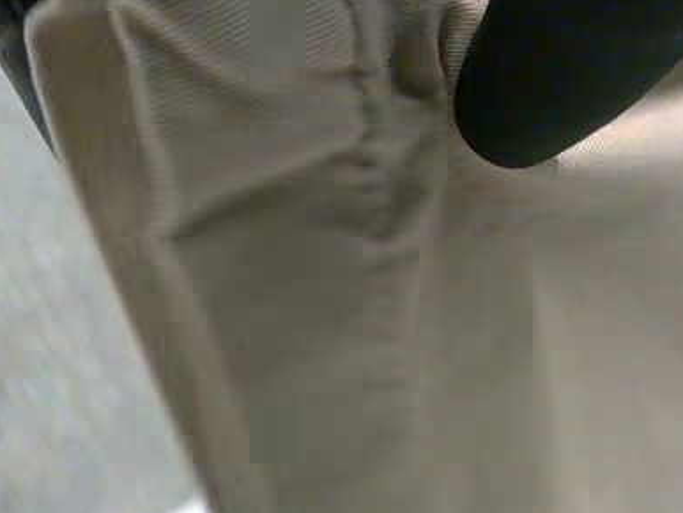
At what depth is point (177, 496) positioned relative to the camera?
2.343 feet

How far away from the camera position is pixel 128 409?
689 millimetres

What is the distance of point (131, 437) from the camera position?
2.267 ft

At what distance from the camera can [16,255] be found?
2.087 feet

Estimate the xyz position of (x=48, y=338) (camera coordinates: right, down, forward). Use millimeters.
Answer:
(-278, 78, 651)

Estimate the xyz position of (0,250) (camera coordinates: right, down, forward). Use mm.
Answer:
(-316, -6, 629)

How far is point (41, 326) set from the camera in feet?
2.126

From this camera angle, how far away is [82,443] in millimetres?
668

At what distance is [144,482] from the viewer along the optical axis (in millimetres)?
698

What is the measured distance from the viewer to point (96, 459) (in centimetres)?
67.5

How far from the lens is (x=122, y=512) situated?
0.688m
